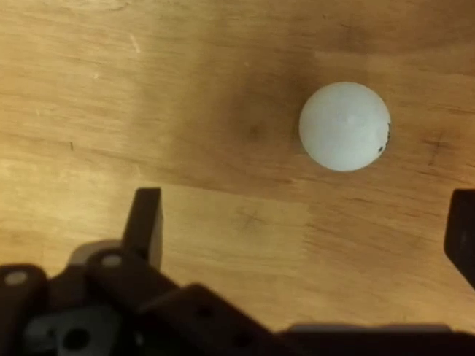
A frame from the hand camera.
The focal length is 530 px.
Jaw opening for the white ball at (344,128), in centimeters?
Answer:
Around 3.8 centimeters.
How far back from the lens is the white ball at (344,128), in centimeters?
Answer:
Around 22.6 centimeters.
